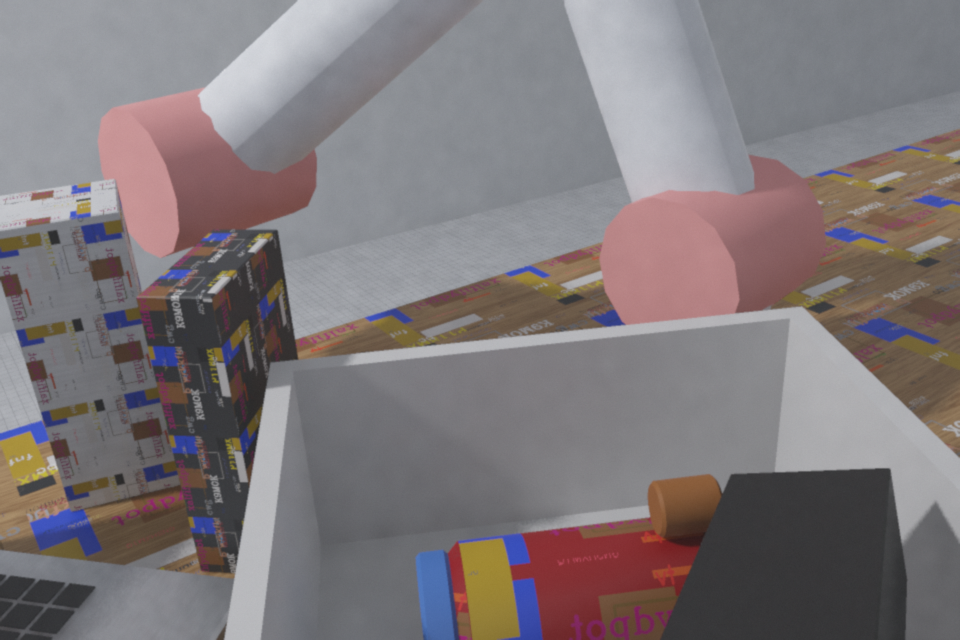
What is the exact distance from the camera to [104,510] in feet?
1.953

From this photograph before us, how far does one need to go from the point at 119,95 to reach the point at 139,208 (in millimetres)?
2167

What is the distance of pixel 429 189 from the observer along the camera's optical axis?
3230 mm

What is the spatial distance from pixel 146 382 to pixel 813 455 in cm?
39.6

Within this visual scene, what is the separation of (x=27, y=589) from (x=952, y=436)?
0.575 m

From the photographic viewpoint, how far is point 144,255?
9.181ft

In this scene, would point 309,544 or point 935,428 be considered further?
point 935,428

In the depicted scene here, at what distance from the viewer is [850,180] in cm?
109.7

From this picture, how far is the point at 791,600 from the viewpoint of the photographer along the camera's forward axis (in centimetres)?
30.6

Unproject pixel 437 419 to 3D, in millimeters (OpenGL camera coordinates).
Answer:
(-24, -55, -520)

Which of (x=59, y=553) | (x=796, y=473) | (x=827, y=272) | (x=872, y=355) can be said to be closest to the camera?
(x=796, y=473)

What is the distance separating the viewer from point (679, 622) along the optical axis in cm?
30.8

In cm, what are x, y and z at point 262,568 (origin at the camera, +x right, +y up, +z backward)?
(-8.3, -9.5, -35.6)

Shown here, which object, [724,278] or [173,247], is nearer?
[724,278]

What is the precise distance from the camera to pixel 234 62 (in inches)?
25.12

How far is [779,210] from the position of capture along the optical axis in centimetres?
60.2

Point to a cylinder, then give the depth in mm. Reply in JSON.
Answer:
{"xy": [683, 504], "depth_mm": 407}

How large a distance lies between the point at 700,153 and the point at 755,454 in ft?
0.619
